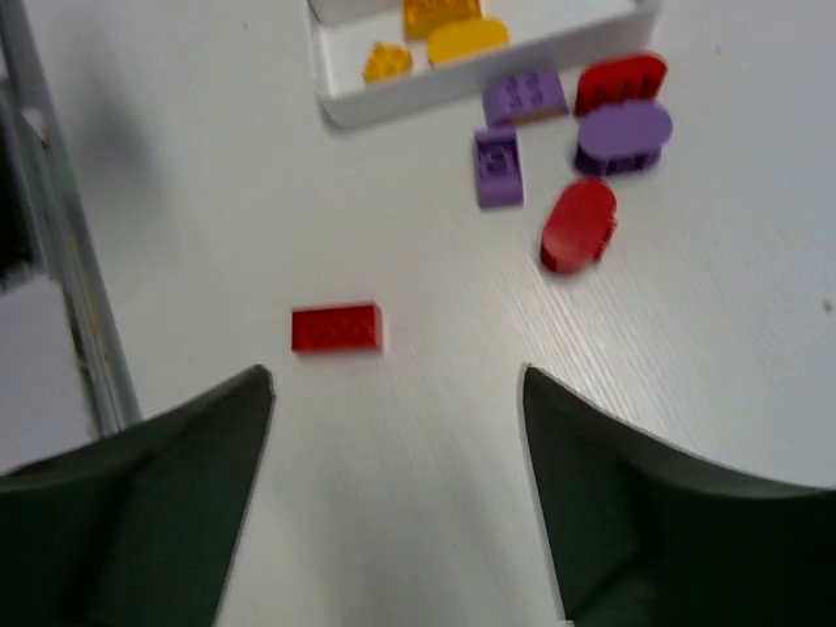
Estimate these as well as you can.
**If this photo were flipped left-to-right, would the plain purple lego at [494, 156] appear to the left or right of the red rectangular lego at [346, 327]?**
left

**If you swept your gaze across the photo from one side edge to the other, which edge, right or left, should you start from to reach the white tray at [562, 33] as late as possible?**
left

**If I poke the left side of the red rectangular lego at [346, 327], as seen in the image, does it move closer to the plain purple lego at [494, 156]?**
yes

